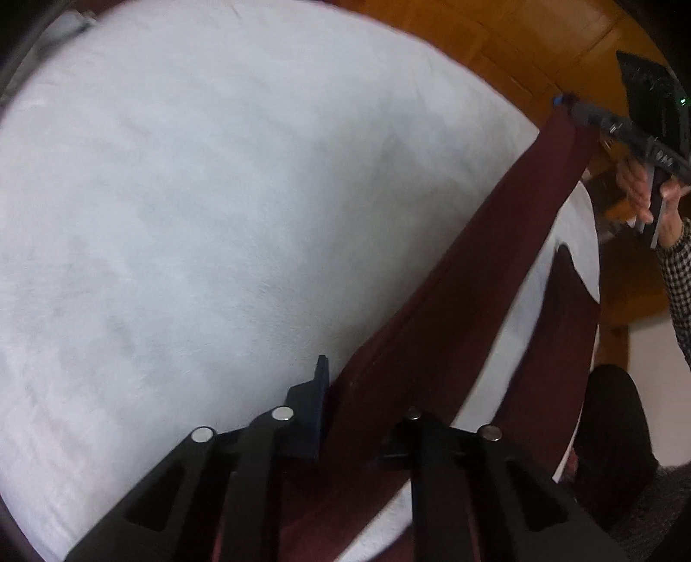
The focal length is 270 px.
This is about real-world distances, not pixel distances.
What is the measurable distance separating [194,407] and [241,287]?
0.075m

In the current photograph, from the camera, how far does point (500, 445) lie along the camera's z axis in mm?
62

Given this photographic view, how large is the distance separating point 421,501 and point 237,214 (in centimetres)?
17.2

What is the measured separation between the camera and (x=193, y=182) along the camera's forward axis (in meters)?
0.156

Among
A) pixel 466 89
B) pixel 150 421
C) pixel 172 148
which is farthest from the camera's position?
pixel 466 89

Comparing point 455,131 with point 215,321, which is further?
point 455,131

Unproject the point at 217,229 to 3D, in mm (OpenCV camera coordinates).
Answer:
(-80, -42, 151)

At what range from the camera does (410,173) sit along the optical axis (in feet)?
0.654

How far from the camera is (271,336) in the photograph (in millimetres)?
143

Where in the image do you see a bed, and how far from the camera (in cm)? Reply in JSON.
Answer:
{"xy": [215, 194], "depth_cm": 15.7}

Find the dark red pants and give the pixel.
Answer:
[470,276]

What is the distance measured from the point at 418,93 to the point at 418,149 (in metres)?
0.125

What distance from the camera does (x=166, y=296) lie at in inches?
5.29

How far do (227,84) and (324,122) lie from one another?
0.123m

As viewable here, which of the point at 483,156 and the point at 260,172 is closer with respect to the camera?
the point at 260,172

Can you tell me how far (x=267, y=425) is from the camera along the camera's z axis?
0.258 feet

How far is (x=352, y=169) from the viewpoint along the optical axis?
18.6 centimetres

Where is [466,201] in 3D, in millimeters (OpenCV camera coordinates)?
(109, -85, 210)

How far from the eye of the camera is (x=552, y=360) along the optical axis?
0.186 m
